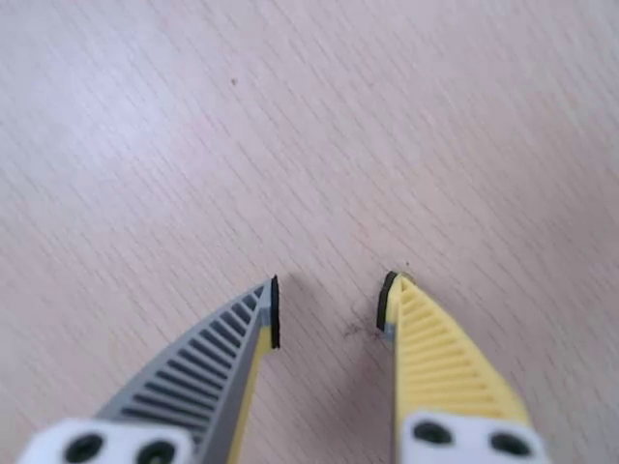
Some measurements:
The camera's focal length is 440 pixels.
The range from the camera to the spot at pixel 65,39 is 11.8 cm.
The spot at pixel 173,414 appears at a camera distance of 7.8 cm.
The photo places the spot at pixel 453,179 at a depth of 12.0 cm.
